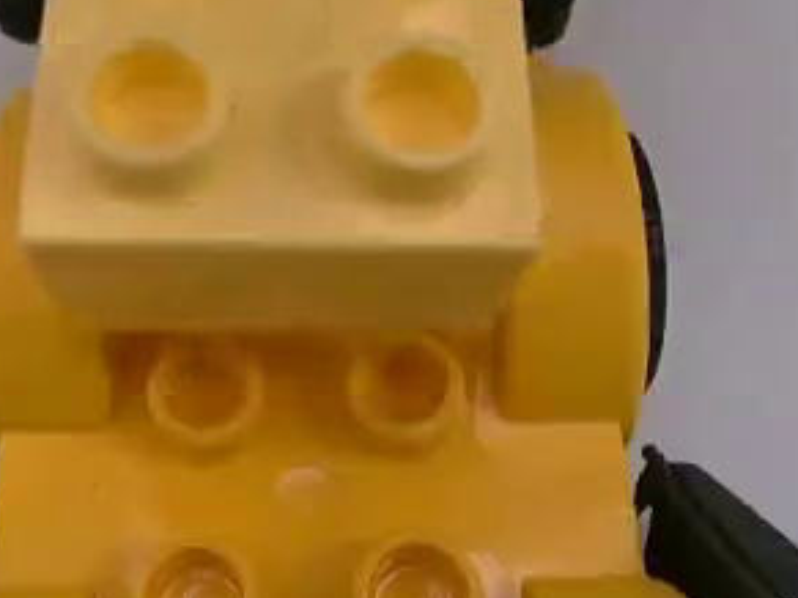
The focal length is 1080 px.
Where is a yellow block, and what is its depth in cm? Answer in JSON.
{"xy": [281, 138], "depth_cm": 6.7}
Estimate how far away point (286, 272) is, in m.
0.068
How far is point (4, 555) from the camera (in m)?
0.079
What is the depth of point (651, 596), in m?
0.073
